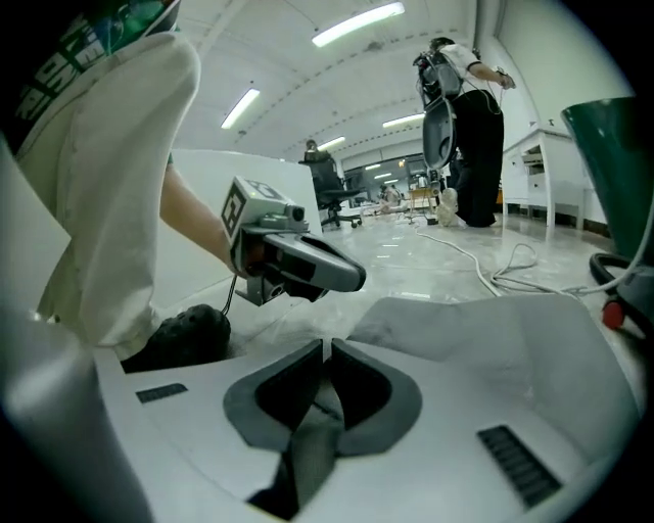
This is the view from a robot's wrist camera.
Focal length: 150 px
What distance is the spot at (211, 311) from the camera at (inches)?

Depth: 8.3 in.

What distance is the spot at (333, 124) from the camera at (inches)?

Depth: 135.4 in.

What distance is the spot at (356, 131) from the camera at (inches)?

Depth: 154.9 in.

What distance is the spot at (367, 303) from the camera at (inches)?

Depth: 10.8 in.

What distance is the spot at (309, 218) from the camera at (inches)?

Depth: 43.4 in.

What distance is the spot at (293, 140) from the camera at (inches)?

Depth: 156.1 in.

